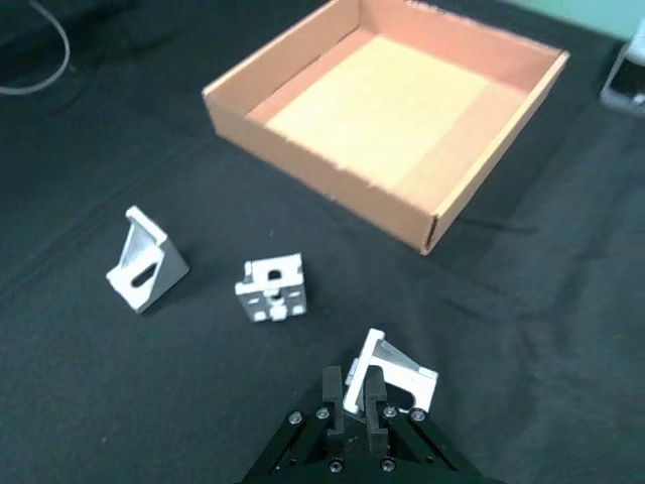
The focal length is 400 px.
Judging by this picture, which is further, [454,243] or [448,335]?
[454,243]

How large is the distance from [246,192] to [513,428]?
222 mm

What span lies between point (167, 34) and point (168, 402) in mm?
370

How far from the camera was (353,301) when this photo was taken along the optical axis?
0.243 metres

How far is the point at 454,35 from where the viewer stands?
0.348 meters

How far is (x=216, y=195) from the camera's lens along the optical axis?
0.292 metres

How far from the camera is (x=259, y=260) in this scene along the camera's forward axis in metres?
0.261

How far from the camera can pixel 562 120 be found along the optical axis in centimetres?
32.4

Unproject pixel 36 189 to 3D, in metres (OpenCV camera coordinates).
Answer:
(-0.219, -0.041, 0.302)

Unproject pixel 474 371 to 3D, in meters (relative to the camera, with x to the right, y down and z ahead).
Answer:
(0.084, 0.071, 0.218)

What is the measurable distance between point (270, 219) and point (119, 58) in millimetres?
259

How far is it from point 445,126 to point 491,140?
0.121 ft

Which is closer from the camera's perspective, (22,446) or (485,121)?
(22,446)

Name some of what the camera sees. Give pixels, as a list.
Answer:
- small silver-grey metal angle iron (398, 378)

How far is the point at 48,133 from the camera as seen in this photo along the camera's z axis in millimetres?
335

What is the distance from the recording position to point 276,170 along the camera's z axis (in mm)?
303

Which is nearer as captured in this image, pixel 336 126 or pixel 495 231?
pixel 495 231

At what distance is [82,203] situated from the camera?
0.293 meters
